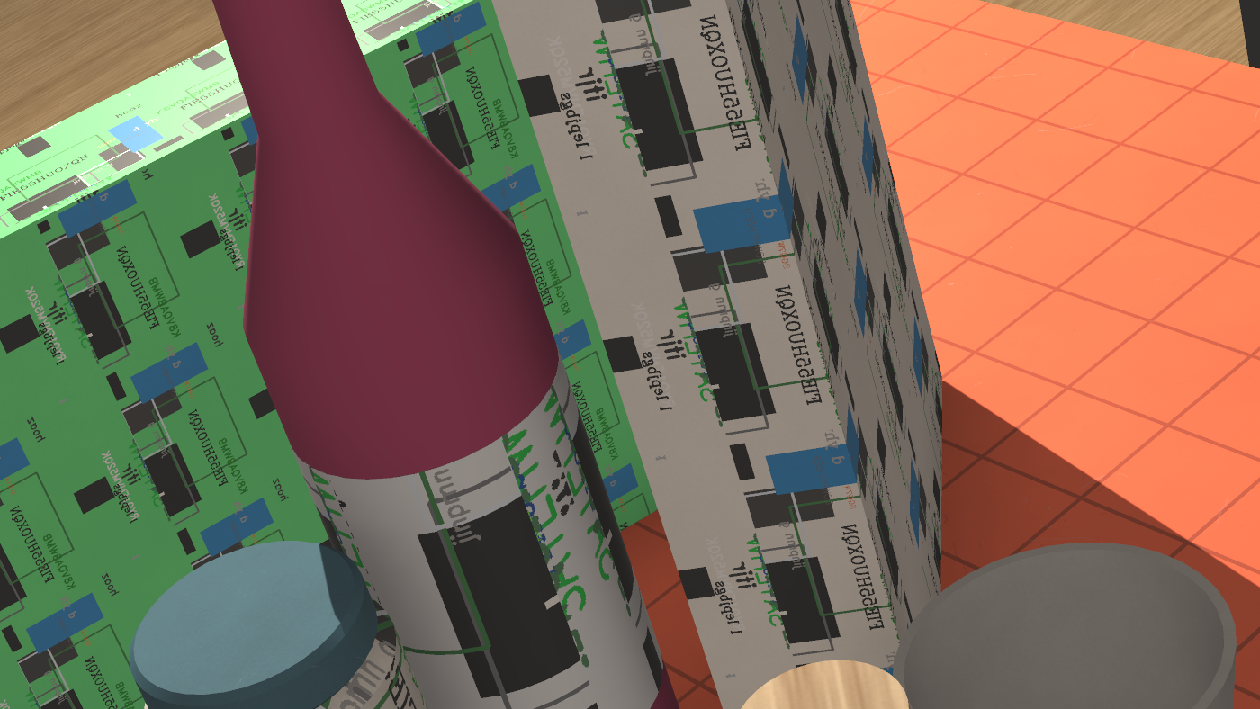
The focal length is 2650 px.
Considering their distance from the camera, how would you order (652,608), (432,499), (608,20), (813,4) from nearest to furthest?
1. (608,20)
2. (432,499)
3. (813,4)
4. (652,608)

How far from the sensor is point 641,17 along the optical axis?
0.62 metres

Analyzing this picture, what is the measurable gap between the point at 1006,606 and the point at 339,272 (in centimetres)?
20.1

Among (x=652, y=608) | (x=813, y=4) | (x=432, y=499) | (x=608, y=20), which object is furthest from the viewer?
(x=652, y=608)

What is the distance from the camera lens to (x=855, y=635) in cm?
72.1

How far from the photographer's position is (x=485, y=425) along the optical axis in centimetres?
67.7

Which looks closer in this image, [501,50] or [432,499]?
[432,499]

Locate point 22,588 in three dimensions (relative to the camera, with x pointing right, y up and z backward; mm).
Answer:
(-180, -69, -782)

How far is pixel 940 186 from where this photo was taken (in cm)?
101.9

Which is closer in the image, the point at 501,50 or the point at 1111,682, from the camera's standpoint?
the point at 1111,682

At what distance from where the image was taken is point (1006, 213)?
991mm

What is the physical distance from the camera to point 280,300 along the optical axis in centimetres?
66.5

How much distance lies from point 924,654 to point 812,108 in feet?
0.49

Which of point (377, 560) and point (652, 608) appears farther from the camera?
point (652, 608)

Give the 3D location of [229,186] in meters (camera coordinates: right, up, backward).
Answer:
(-0.116, 0.049, -0.768)

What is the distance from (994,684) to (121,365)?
0.878 ft

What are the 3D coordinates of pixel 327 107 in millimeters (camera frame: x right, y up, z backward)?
(-74, 60, -646)

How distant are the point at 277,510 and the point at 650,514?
139 mm

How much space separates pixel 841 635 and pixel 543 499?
0.09 m

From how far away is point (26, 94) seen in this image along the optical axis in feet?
11.85

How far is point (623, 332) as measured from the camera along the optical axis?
0.67m

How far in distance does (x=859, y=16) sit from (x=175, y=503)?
46.9cm

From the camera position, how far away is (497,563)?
0.70 m
